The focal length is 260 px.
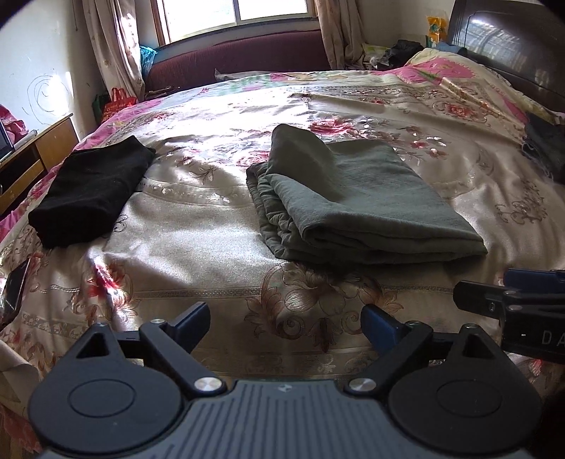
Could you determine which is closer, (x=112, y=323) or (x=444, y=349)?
(x=444, y=349)

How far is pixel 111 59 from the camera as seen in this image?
4.914 ft

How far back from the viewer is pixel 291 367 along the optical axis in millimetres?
160

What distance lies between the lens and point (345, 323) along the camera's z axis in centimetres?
16.5

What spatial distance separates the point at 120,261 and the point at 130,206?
13.5 cm

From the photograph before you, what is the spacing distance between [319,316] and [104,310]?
0.625 ft

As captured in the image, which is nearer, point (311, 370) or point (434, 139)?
point (311, 370)

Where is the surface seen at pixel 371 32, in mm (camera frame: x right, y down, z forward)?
(767, -1862, 1652)

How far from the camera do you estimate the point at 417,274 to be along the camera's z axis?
0.602 feet

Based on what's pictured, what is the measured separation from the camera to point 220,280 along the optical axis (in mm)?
198

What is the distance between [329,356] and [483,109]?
34.62 inches

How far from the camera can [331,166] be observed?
0.293 metres

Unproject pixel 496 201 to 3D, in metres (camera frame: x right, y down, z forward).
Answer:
(0.284, -0.057, 0.263)

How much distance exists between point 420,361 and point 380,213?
0.170m

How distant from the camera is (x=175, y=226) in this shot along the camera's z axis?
294 mm

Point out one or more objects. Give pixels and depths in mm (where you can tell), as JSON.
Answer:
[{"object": "phone", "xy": [14, 288]}, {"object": "headboard", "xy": [512, 46]}, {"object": "floral bedspread", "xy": [198, 244], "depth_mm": 245}, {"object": "folded black garment", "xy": [92, 191], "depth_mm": 316}]

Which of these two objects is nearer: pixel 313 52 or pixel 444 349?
pixel 444 349

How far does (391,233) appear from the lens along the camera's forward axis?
0.569 feet
